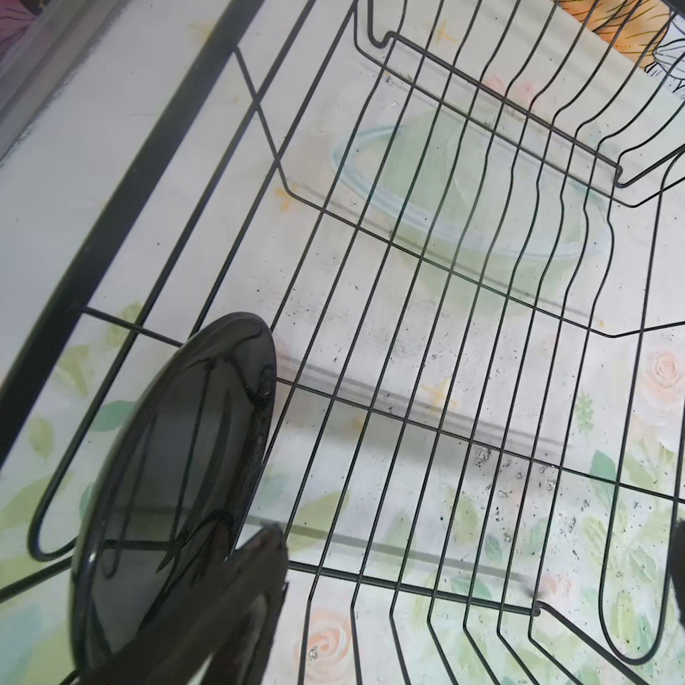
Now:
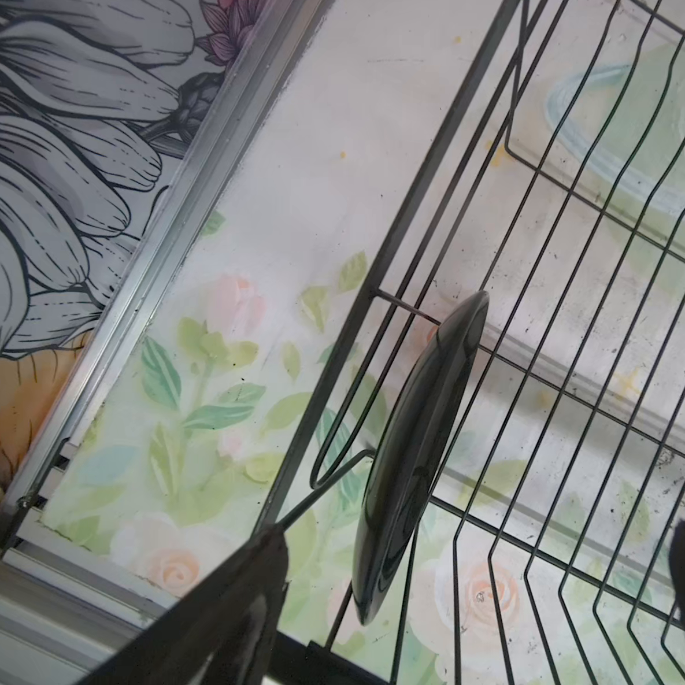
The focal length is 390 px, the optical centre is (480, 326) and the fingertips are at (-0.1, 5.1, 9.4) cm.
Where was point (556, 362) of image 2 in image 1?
[362, 383]
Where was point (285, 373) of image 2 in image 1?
[32, 454]
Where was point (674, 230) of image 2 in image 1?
[456, 254]
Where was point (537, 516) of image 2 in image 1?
[361, 543]
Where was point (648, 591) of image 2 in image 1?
[483, 587]
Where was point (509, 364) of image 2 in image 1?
[313, 392]
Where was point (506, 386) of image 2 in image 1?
[318, 418]
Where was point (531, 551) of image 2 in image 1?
[356, 579]
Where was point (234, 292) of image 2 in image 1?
out of view
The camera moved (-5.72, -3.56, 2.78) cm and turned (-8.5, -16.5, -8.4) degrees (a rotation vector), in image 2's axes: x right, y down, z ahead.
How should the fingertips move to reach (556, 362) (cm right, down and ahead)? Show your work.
Same point in image 1: (362, 383)
Lens distortion: small
Without the rotation = (362, 383) rotated by (8.5, 16.5, 8.4) degrees = (476, 314)
Parallax in x = 476 - 556 = -80 px
Pixels from centre = 476 - 480 = -4 px
Depth = (focal length × move right - pixels from centre × move ahead) / parallax = (390 × (-5.72) - (-4) × 2.78) / (-80) = (-2230.8 - (-11.12)) / (-80) = -2219.68 / (-80) = 27.7 cm
Right of the camera ≈ 5.4 cm
Down from the camera ≈ 2.4 cm
From the fingertips = (right, down, depth) - fingertips = (5.4, 2.4, 27.7) - (-0.1, 5.1, 9.4) = (5.5, -2.7, 18.3) cm
Between the fingers? no
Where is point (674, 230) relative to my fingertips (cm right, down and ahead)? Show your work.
Same point in image 1: (456, 254)
Lens distortion: small
Without the rotation = (456, 254) rotated by (8.5, 16.5, 8.4) degrees = (587, 194)
Parallax in x = 587 - 674 = -87 px
Pixels from centre = 587 - 480 = 107 px
Depth = (focal length × move right - pixels from centre × move ahead) / parallax = (390 × (-5.72) - 107 × 2.78) / (-87) = (-2230.8 - 297.46) / (-87) = -2528.26 / (-87) = 29.1 cm
Right of the camera ≈ 14.5 cm
Down from the camera ≈ -6.7 cm
From the fingertips = (right, down, depth) - fingertips = (14.5, -6.7, 29.1) - (-0.1, 5.1, 9.4) = (14.6, -11.8, 19.7) cm
Between the fingers? no
